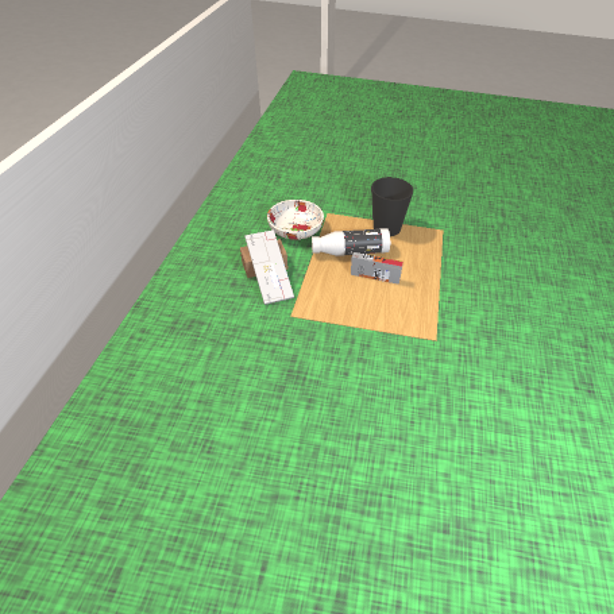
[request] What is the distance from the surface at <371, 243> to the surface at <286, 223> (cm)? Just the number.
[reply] 19
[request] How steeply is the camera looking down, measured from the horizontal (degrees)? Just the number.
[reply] 47
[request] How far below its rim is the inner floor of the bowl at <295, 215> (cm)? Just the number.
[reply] 3
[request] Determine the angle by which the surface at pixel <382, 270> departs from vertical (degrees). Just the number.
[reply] 1
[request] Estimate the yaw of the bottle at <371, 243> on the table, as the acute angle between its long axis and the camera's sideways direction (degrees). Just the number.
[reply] 6
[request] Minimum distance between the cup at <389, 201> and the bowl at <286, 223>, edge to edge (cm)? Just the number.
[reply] 10
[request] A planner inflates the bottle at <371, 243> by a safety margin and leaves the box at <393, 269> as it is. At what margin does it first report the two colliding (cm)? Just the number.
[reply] 3
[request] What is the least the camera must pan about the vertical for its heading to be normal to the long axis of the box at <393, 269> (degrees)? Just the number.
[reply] 17
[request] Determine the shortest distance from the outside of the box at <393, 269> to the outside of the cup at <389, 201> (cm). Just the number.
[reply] 11
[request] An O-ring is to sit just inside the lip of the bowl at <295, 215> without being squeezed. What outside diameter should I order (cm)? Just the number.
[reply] 10
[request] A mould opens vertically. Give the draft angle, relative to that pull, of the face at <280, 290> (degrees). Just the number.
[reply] 63
